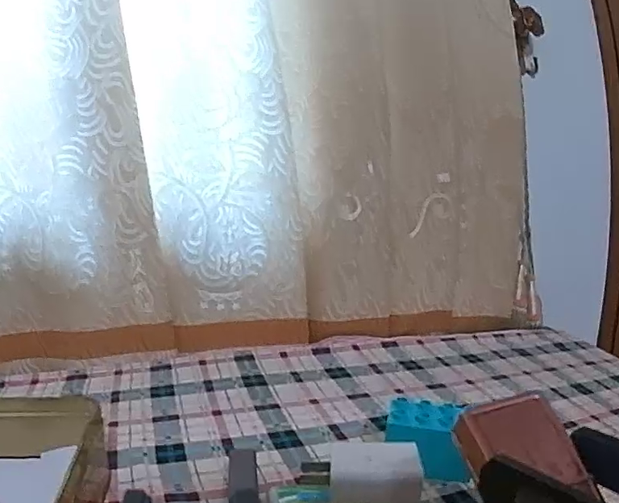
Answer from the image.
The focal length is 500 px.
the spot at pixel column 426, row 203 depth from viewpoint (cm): 56.6
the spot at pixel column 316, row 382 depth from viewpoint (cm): 44.6
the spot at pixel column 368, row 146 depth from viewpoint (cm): 53.2
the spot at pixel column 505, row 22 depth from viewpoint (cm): 56.5
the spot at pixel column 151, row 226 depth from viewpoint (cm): 46.2
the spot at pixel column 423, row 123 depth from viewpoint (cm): 54.4
